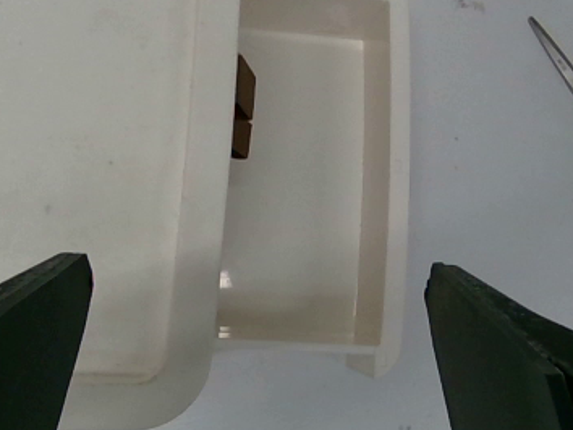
Estimate the real-world distance between the spot at pixel (x=416, y=424) and the spot at pixel (x=476, y=414). -> About 378 millimetres.
What is the depth value of the spot at pixel (x=316, y=311)? -> About 468 millimetres.
From this vantage point, how far off is the spot at pixel (x=476, y=414)? -> About 113 millimetres.
Can you tell me which is farther away, the spot at pixel (x=478, y=427) or the spot at pixel (x=476, y=214)? -> The spot at pixel (x=476, y=214).
depth of the spot at pixel (x=416, y=424) -> About 466 millimetres.
At what distance from the camera does the spot at pixel (x=492, y=196) appear? -> About 498 millimetres.
Q: distance between the spot at pixel (x=426, y=164) and the spot at pixel (x=492, y=196)? -> About 58 millimetres.
